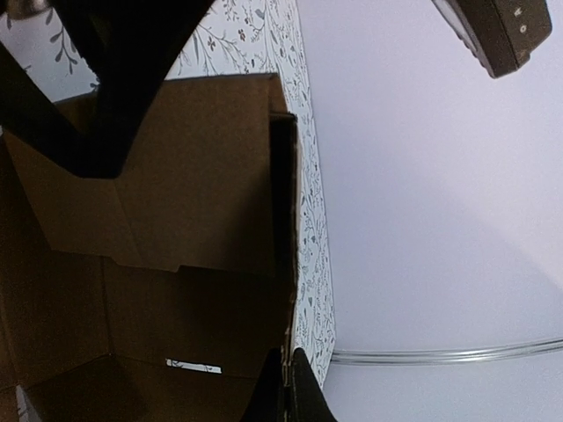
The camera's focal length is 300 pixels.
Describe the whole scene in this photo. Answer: An open brown cardboard box is seen up close, with dark gripper parts reaching in from the edges of the view. Beside the box is a white surface printed with small leafy sprigs, and beyond that is a plain pale surface with a shiny metallic strip. The inside of the box is dim, with a small whitish strip low in the view.
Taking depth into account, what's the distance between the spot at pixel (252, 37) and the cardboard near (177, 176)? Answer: around 33.7 centimetres
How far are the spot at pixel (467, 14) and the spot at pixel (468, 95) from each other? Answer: around 63.0 centimetres
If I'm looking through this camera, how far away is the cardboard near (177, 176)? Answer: around 7.4 centimetres
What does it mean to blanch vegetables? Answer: Briefly boil, then chill in ice water
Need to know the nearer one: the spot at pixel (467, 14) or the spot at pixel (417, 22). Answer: the spot at pixel (467, 14)
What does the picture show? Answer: It shows a close view of an open cardboard box next to a leafy patterned surface, with dark gripper parts in view.
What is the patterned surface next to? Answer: It is next to the open cardboard box.
